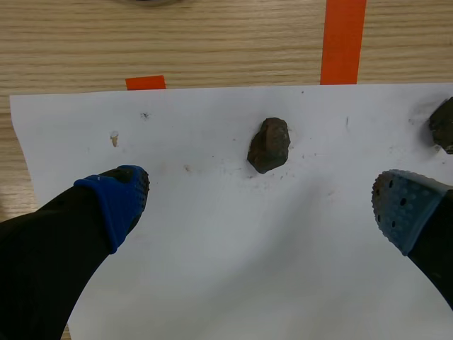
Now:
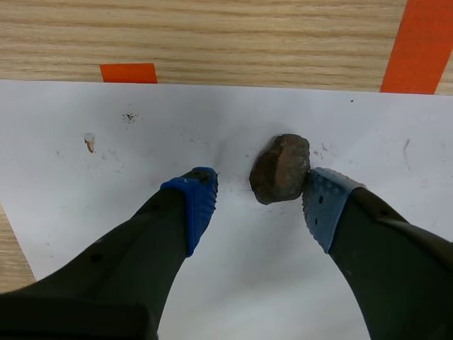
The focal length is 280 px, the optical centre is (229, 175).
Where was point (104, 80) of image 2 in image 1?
[127, 89]
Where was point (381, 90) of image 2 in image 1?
[320, 83]
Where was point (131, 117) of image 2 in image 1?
[146, 116]
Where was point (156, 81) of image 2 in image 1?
[165, 87]
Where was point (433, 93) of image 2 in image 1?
[355, 83]
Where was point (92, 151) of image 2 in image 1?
[115, 145]
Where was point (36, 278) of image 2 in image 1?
hidden
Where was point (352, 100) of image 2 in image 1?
[302, 92]
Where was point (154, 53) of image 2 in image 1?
[164, 68]
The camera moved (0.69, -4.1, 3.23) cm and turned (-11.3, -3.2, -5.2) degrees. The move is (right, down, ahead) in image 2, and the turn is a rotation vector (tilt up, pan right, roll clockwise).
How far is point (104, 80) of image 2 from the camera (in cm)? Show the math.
In image 1: (127, 89)
Lens distortion: small
With the camera's turn undone = (127, 89) rotated by (11.3, 3.2, 5.2) degrees = (148, 17)
Parallax in y = 17 − 80 = -63 px
Pixels from centre = 17 − 175 = -158 px
Depth = (focal length × move down − pixels from centre × move ahead) / parallax = (280 × (-4.1) − (-158) × 3.23) / (-63) = (-1148 − (-510.34)) / (-63) = -637.66 / (-63) = 10.1 cm
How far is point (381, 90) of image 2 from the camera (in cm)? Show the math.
In image 1: (320, 83)
Lens distortion: small
With the camera's turn undone = (320, 83) rotated by (11.3, 3.2, 5.2) degrees = (358, 25)
Parallax in y = 25 − 90 = -65 px
Pixels from centre = 25 − 175 = -150 px
Depth = (focal length × move down − pixels from centre × move ahead) / parallax = (280 × (-4.1) − (-150) × 3.23) / (-65) = (-1148 − (-484.5)) / (-65) = -663.5 / (-65) = 10.2 cm
